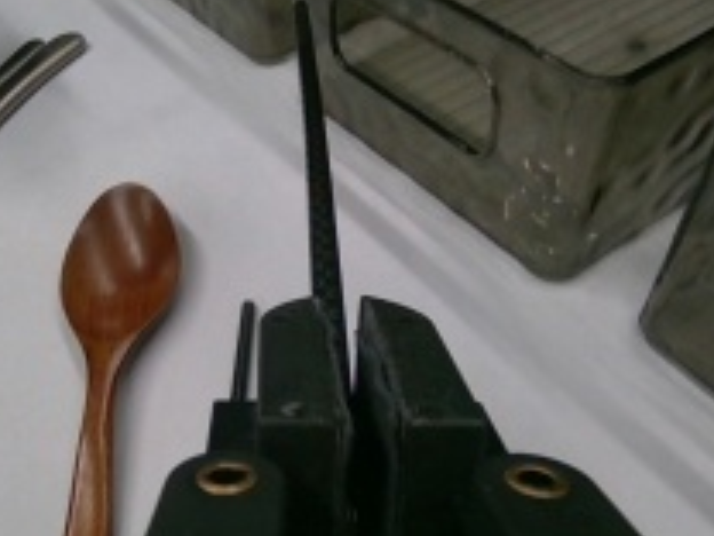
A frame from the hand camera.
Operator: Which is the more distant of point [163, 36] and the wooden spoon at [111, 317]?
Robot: point [163, 36]
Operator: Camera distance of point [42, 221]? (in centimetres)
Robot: 28.3
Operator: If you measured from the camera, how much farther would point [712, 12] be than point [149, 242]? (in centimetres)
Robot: 11.3
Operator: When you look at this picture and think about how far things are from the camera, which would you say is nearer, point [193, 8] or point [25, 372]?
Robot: point [25, 372]
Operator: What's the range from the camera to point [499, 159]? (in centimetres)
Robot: 24.0
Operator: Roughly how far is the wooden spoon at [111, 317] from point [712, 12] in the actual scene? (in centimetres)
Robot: 29.7
